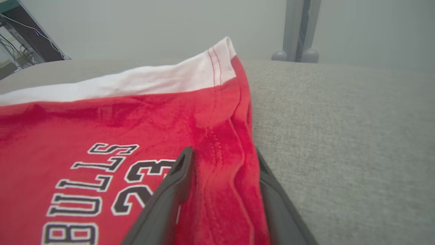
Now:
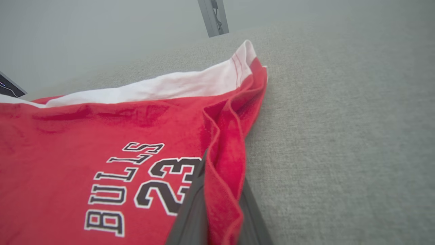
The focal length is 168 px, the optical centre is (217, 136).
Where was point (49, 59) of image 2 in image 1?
[92, 21]
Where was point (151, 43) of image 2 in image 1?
[210, 29]
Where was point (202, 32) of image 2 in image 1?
[280, 29]
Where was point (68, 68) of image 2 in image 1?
[109, 36]
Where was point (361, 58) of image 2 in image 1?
out of view
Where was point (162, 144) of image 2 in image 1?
moved
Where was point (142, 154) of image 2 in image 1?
moved
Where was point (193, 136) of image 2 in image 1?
moved
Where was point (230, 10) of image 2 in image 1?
[331, 9]
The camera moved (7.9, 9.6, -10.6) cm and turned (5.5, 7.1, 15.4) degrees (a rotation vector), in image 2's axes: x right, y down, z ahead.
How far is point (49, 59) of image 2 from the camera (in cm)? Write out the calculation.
In image 1: (92, 21)
Lens distortion: too large to triangulate
Depth: about 64.1 cm
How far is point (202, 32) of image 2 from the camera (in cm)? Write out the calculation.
In image 1: (280, 29)
Lens distortion: small
Corrected for the turn = (280, 29) rotated by (-5.5, -7.1, -15.4) degrees = (229, 44)
Disparity in x = 229 - 202 = 27 px
Pixels from centre = 229 - 217 = 12 px
Depth = (focal length * move right - pixels from centre * move ahead) / disparity = (168 * 7.9 - 12 * (-10.6)) / 27 = (1327.2 - (-127.2)) / 27 = 1454.4 / 27 = 53.9 cm
